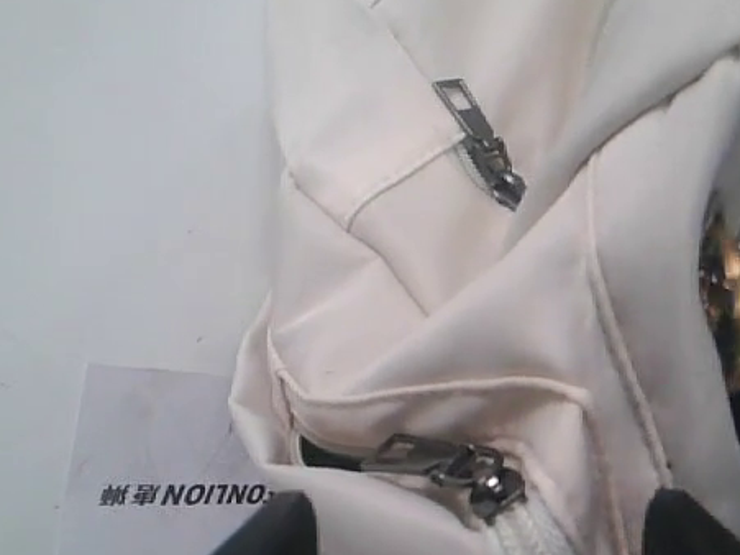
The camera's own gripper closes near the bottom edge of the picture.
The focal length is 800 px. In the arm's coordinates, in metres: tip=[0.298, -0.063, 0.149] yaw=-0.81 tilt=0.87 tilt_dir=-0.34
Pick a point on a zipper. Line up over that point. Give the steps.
Zipper: pixel (484, 156)
Where the gripper would land: (109, 455)
Error right in the picture: about 0.072 m
Error up in the picture: about 0.079 m
Picture right, in the arm's axes = (cos(yaw), sin(yaw)) = (cos(-0.81), sin(-0.81)) = (0.689, -0.724)
Picture up, in the arm's axes = (-sin(yaw), cos(yaw)) = (0.724, 0.689)
Move = error right * picture right + error up * picture up = 0.072 * (0.689, -0.724) + 0.079 * (0.724, 0.689) = (0.107, 0.002) m
Goal = tip + move = (0.298, -0.063) + (0.107, 0.002) = (0.405, -0.061) m
Distance to move = sqrt(0.107^2 + 0.002^2) = 0.107 m
Lined up before the move (within 0.02 m)? 0.107 >= 0.02, so no
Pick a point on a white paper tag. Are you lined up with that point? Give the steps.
White paper tag: pixel (164, 481)
Where the gripper would land: (109, 455)
Error right in the picture: about 0.014 m
Error up in the picture: about -0.009 m
Picture right, in the arm's axes = (cos(yaw), sin(yaw)) = (cos(-0.81), sin(-0.81)) = (0.689, -0.724)
Picture up, in the arm's axes = (-sin(yaw), cos(yaw)) = (0.724, 0.689)
Move = error right * picture right + error up * picture up = 0.014 * (0.689, -0.724) + (-0.009) * (0.724, 0.689) = (0.003, -0.016) m
Goal = tip + move = (0.298, -0.063) + (0.003, -0.016) = (0.301, -0.079) m
Distance to move = sqrt(0.003^2 + (-0.016)^2) = 0.016 m
Lined up (within 0.02 m)? 0.016 < 0.02, so yes
